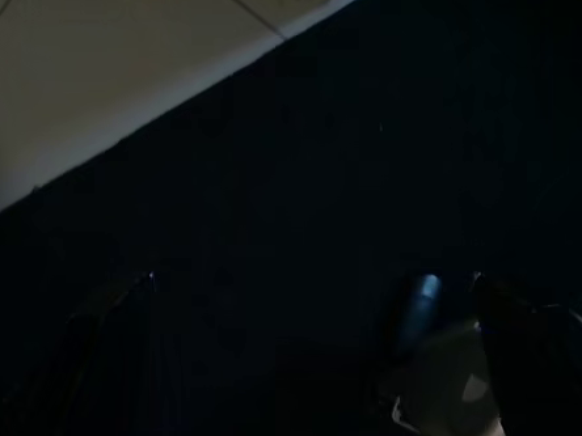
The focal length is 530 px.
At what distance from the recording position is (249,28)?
68.2 centimetres

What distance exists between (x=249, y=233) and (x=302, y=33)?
26.9 centimetres

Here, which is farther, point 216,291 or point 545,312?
point 216,291

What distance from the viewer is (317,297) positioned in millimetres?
669

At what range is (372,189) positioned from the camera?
2.180 feet

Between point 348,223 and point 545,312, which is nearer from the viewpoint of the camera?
point 545,312

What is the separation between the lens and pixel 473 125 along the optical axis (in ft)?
2.159

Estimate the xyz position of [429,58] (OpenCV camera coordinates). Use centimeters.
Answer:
(17.5, -20.3, 66.6)

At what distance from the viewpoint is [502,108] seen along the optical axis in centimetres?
65.4

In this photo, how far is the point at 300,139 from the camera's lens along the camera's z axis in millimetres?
680

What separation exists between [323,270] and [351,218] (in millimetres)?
76

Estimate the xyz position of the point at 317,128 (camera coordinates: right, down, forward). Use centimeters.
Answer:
(3.5, -11.5, 67.9)

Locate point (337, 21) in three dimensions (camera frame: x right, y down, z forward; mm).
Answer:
(60, -253, 676)

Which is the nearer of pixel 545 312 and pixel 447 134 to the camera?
pixel 545 312

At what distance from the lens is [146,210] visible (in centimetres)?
69.2

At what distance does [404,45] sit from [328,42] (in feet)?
0.317

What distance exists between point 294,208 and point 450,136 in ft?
0.712

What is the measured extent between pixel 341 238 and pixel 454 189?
0.505 ft

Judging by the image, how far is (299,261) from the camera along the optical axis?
2.209 feet

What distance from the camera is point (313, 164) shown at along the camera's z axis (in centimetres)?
67.4

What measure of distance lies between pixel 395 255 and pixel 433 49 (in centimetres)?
26.7
